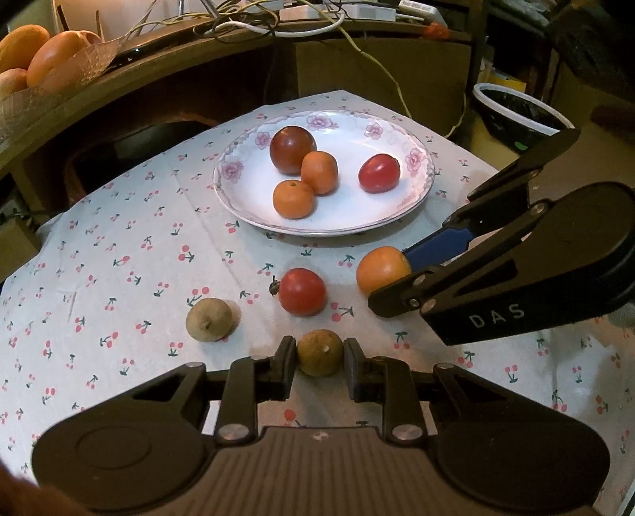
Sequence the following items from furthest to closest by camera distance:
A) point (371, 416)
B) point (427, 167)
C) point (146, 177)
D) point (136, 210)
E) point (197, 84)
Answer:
point (197, 84) > point (146, 177) > point (136, 210) > point (427, 167) > point (371, 416)

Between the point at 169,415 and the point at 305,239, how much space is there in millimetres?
173

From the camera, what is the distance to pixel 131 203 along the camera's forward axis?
0.261 m

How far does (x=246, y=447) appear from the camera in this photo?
0.174 ft

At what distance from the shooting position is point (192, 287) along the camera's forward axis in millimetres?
198

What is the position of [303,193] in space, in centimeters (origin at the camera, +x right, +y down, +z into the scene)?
(-1.1, -5.8, 20.7)

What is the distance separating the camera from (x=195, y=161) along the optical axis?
0.294m

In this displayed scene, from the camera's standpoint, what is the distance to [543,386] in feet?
0.455

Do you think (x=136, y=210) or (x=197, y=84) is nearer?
(x=136, y=210)

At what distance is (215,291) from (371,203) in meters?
0.136

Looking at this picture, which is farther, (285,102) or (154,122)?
(285,102)

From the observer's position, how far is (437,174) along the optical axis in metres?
0.260

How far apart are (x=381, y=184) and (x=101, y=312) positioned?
245 mm

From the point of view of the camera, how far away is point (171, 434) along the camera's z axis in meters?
0.052

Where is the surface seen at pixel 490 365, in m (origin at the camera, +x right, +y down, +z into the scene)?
(0.105, 0.055, 0.153)

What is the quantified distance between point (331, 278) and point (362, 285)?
3.0 centimetres

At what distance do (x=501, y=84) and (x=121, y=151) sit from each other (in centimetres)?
109.7

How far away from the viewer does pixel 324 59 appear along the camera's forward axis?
349mm

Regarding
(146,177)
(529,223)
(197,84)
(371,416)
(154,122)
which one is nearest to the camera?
(529,223)

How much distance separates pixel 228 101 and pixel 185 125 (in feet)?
0.309

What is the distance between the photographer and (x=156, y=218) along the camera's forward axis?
0.797ft

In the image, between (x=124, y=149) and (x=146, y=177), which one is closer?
(x=146, y=177)

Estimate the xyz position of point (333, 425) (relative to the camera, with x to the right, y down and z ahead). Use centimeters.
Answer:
(0.8, 8.0, 14.2)
